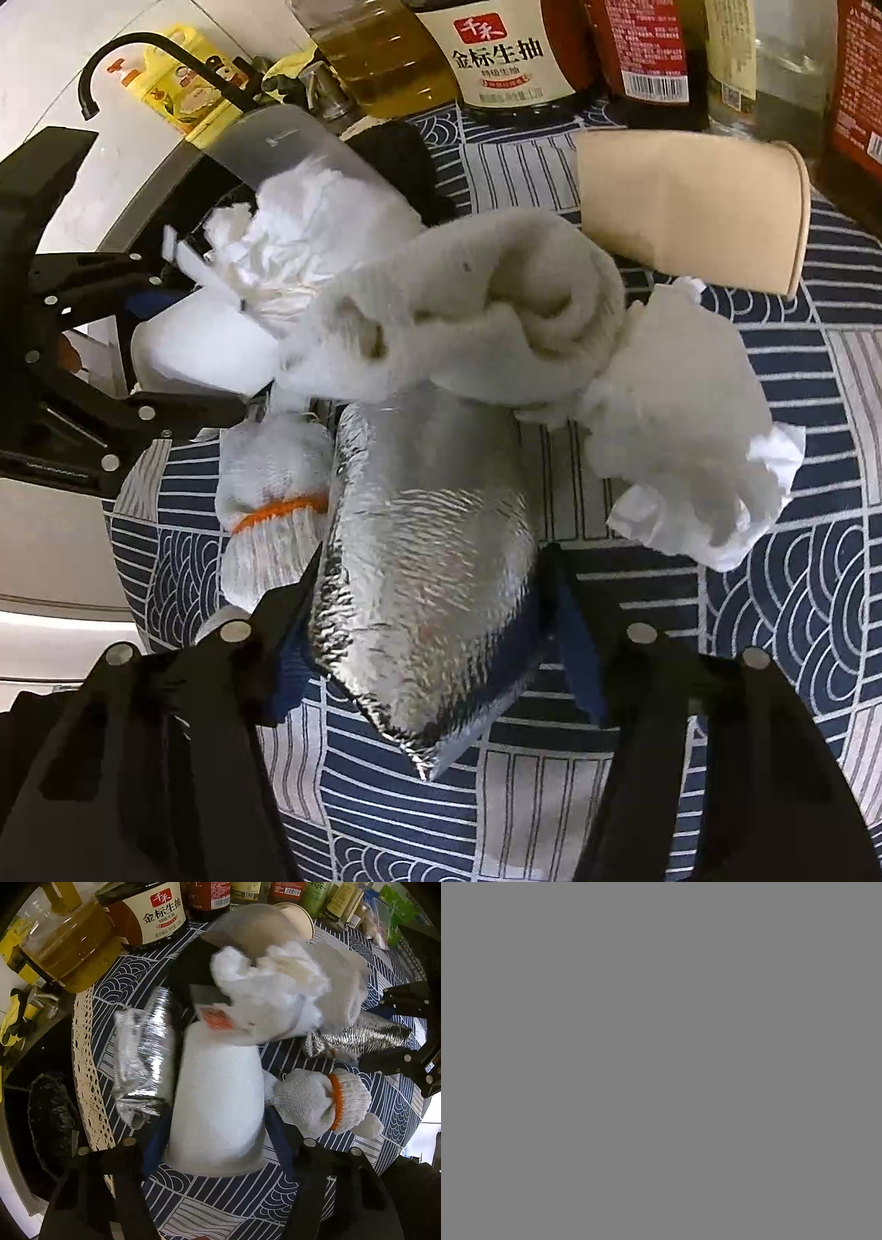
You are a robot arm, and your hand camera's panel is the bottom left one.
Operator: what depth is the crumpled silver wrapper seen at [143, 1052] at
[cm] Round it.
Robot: 11 cm
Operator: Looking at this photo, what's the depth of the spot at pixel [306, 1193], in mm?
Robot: 42 mm
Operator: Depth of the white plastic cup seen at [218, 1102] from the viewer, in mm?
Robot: 88 mm
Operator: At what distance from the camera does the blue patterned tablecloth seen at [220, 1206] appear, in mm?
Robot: 130 mm
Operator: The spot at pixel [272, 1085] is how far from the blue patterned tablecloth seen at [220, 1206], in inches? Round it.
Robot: 5 in
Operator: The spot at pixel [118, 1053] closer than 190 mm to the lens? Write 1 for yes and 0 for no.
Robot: 1
